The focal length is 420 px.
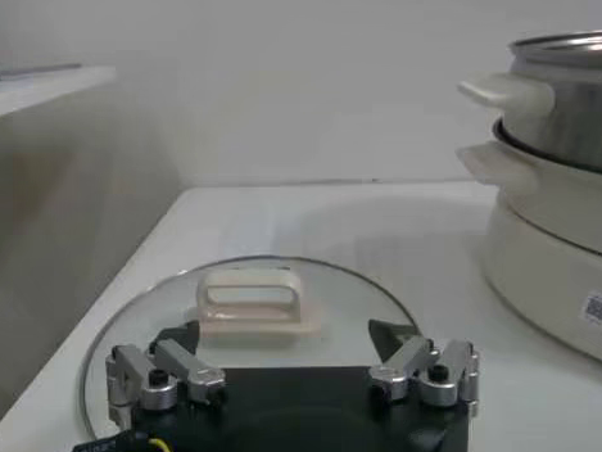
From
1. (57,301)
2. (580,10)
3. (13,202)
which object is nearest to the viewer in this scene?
(580,10)

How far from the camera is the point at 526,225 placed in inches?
14.07

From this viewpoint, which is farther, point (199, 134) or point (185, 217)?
point (199, 134)

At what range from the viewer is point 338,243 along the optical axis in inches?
20.53

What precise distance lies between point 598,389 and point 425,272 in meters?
0.176

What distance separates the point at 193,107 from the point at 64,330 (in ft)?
1.852

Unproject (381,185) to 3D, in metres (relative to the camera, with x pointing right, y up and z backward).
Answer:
(0.127, 0.064, -0.688)

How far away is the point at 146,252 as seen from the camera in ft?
1.678

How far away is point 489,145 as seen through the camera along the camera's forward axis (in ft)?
1.273

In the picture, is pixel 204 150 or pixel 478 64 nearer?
pixel 478 64

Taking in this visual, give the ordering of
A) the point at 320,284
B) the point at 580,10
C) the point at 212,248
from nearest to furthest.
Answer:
the point at 320,284 < the point at 212,248 < the point at 580,10

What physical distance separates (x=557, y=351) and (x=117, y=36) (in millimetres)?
672

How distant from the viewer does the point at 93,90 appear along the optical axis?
651 mm

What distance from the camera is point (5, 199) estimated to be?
73.1 cm

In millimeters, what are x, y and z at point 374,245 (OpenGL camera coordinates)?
(86, -24, -513)

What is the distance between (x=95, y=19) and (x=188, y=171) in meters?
0.265

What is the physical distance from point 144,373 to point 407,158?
60.6 cm

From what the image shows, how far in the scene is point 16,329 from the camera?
85.8 centimetres

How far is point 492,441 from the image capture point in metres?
0.277

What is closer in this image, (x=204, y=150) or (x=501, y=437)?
(x=501, y=437)

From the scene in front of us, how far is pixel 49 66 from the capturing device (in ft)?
2.033

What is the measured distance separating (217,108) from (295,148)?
0.459ft

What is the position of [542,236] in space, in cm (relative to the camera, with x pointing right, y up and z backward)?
(18.6, -0.8, -34.2)
